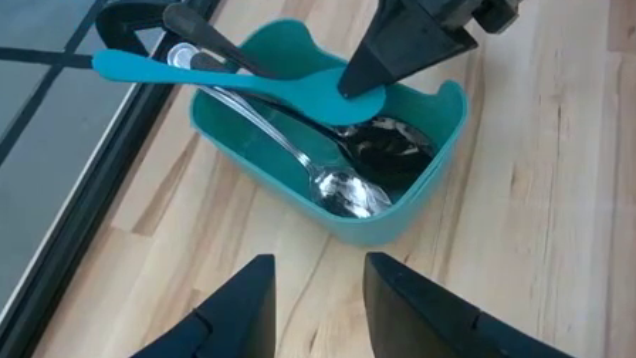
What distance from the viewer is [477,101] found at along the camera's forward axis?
31.6 cm

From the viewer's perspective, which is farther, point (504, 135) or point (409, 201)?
point (504, 135)

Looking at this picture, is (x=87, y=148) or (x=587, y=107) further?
(x=87, y=148)

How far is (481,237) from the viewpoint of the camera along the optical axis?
0.885 feet

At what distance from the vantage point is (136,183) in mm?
345

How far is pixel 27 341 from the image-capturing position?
0.940 ft

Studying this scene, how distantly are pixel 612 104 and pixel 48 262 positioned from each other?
0.38 meters

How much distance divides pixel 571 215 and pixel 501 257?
4.6cm

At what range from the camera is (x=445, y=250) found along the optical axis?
0.27 meters

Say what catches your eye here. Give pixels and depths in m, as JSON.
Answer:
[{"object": "metal spoon", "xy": [349, 195], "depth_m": 0.272}]

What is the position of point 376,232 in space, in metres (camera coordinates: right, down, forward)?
(0.031, 0.029, 0.248)

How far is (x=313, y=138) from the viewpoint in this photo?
1.027 feet

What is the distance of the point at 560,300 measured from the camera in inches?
9.65

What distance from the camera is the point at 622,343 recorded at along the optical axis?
0.23 meters

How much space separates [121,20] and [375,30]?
26.2cm

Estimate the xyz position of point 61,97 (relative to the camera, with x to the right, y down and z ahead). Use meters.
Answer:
(-1.011, -0.323, 1.748)

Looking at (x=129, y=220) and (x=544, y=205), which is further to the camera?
(x=129, y=220)

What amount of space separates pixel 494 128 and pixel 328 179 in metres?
0.11
